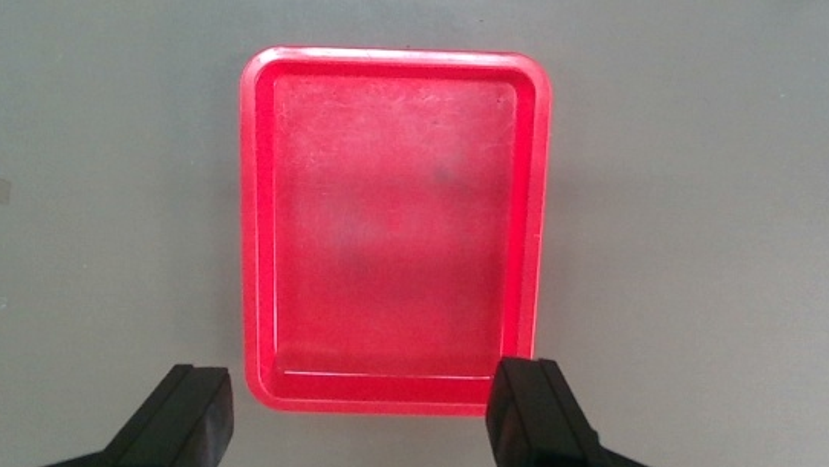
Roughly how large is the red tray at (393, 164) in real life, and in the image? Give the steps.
Actual size: about 32.9 cm
Opposite edges: (387, 413), (396, 51)
Size in pixels = sqrt((396 - 387)^2 + (413 - 51)^2) = 362 px
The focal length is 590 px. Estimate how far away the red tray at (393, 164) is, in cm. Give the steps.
Depth = focal length * actual size / size in pixels = 590 * 32.9 / 362 = 53.6 cm
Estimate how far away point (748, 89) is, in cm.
52.8
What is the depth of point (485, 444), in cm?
59.3
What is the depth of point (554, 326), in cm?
56.7
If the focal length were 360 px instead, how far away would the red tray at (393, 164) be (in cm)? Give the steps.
Depth = focal length * actual size / size in pixels = 360 * 32.9 / 362 = 32.7 cm
